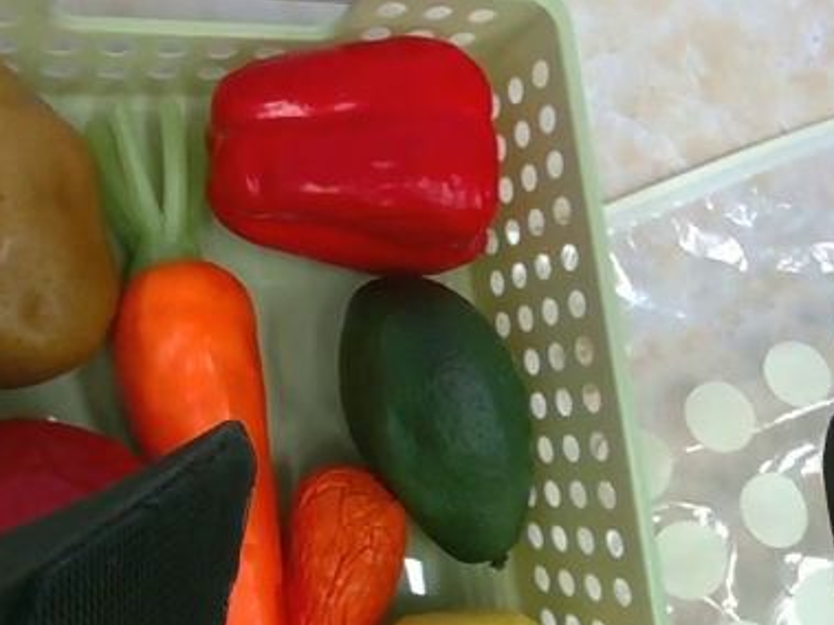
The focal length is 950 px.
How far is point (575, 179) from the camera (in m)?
0.290
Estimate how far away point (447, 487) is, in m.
0.293
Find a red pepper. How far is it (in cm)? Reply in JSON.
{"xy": [350, 137], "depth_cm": 27.4}
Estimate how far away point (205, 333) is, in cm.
27.1
